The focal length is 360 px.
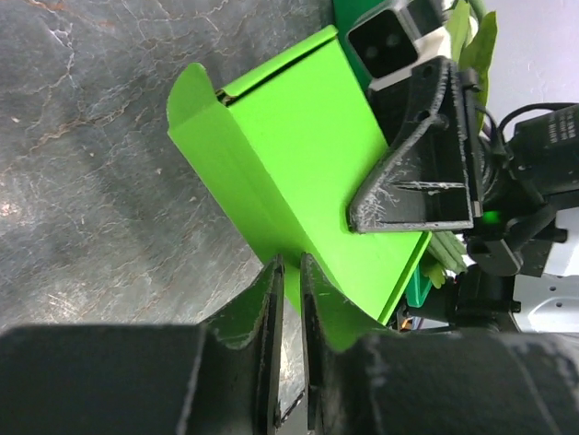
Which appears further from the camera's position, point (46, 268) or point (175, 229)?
point (175, 229)

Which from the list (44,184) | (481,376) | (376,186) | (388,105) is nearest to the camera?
(481,376)

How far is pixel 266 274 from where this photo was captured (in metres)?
0.122

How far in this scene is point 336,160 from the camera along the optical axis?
0.162 m

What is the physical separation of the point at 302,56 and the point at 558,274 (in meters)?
0.293

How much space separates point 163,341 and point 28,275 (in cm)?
14.1

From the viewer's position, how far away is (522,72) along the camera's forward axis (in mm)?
575

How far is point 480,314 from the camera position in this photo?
41.0 centimetres

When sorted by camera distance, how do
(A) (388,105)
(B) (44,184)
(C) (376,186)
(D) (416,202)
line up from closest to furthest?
(B) (44,184) → (C) (376,186) → (D) (416,202) → (A) (388,105)

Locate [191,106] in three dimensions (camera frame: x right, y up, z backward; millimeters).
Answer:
(-35, 39, -127)

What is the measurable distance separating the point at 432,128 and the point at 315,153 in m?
0.090

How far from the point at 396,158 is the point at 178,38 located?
12.9 centimetres

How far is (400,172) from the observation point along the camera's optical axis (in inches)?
7.29

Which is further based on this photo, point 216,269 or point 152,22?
point 216,269

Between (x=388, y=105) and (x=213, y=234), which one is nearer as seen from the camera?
(x=213, y=234)

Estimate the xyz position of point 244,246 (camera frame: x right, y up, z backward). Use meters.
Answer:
(-0.030, -0.019, -0.242)

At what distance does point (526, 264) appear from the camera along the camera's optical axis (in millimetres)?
308

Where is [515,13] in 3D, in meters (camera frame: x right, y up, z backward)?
(0.353, 0.319, -0.552)

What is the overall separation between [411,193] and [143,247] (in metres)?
0.140

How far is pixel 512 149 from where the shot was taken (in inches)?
9.87

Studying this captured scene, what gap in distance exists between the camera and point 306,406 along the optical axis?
0.317 metres

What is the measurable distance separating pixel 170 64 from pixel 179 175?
0.057 metres

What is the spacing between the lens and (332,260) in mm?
153
